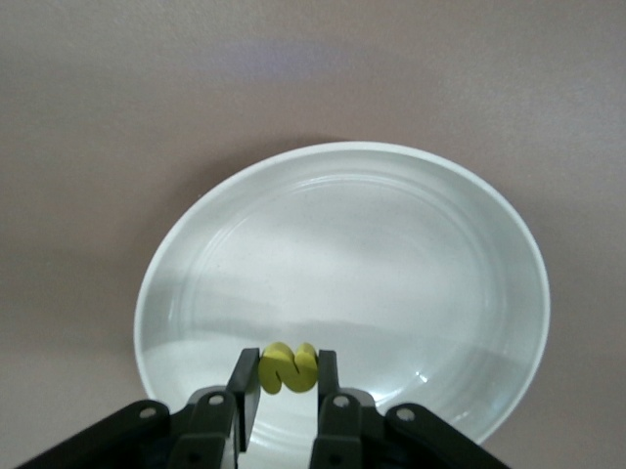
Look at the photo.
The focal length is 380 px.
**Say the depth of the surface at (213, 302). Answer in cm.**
18.8 cm.

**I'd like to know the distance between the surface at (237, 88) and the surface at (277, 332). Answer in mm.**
121 mm.

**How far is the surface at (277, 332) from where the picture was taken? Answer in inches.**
7.8 in.

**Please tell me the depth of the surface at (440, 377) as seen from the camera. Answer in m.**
0.215 m.

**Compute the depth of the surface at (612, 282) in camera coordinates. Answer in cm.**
21.1 cm.

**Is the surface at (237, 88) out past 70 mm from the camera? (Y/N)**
Y.

